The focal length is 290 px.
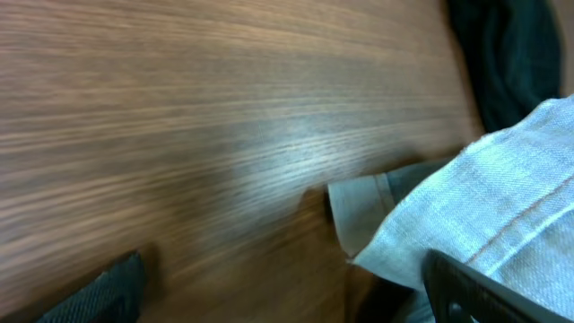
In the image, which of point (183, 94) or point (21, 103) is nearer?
point (21, 103)

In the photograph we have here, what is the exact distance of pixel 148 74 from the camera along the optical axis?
120mm

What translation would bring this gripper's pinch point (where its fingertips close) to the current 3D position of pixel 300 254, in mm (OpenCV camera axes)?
(8, 16, 62)

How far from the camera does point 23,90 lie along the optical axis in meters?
0.10

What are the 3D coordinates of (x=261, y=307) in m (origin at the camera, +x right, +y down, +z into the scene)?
(-0.013, 0.069, 0.138)

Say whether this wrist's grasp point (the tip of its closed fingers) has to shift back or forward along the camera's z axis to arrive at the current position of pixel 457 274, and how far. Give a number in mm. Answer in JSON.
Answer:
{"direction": "back", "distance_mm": 18}

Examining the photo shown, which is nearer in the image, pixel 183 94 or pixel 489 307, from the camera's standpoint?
pixel 489 307

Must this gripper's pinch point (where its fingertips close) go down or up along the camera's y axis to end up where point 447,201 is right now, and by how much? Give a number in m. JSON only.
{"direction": "up", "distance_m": 0.020}

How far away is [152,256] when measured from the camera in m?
0.11

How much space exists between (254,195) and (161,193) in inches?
1.72

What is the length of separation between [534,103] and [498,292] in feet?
1.20

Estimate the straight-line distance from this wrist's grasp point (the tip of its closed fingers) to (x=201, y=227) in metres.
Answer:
0.05

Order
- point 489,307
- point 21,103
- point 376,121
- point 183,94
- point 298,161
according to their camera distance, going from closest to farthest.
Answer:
point 489,307 → point 21,103 → point 183,94 → point 298,161 → point 376,121

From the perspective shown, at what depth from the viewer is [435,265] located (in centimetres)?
8.9

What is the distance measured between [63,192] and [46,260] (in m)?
0.02

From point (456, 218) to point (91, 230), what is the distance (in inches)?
4.99

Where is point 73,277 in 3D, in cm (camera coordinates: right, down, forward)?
(-7.2, 3.8, 9.6)

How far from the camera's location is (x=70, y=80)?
0.337 feet

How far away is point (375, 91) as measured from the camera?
22.3 cm

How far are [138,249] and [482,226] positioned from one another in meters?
0.12

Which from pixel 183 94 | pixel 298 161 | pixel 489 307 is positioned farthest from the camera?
pixel 298 161

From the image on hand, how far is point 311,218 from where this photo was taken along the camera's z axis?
16.5 cm

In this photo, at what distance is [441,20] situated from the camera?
0.33 m

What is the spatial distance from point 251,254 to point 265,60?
10.2cm

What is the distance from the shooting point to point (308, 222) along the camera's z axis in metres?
0.16

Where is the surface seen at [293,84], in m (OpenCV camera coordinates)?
(0.003, -0.045, 0.170)

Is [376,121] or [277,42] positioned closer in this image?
[277,42]
